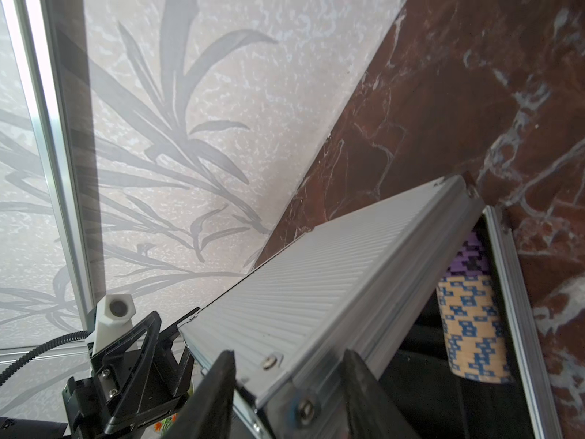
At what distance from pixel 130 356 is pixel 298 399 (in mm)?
240

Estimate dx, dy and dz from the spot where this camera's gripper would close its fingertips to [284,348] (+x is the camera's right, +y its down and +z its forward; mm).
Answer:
(-1, -3, 2)

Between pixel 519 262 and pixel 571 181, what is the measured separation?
62 mm

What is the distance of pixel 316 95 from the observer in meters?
0.411

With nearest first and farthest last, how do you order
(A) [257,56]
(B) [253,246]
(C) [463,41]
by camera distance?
(C) [463,41]
(A) [257,56]
(B) [253,246]

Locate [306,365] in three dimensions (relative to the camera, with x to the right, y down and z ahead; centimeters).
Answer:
(0.5, 4.7, 8.6)

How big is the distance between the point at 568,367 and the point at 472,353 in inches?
2.19

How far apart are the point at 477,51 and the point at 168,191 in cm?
48.6

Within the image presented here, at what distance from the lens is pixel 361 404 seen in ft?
0.233

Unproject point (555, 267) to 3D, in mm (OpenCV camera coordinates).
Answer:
(188, 32, 182)

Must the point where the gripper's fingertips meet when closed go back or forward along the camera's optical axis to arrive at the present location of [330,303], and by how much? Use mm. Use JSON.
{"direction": "forward", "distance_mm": 18}

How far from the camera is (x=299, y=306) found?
12.8cm

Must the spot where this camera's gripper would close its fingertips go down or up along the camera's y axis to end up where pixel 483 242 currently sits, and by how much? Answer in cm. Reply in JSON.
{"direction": "up", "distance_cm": 3.4}

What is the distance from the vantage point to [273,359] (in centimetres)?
9.4

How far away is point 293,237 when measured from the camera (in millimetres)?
501

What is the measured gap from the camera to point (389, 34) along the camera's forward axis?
33.2 cm

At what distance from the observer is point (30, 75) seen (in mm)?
258

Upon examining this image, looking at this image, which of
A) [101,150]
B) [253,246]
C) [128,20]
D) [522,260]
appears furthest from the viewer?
[253,246]

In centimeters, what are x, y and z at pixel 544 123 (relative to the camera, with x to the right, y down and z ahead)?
(19.2, -6.8, 19.4)

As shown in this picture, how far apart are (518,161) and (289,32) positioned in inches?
11.76

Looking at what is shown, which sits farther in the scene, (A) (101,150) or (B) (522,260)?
(A) (101,150)

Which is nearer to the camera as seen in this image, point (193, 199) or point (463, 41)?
point (463, 41)

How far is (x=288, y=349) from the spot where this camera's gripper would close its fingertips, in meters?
0.004

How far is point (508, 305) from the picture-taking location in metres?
0.184

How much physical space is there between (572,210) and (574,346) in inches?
3.38

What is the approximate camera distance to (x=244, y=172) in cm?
48.6
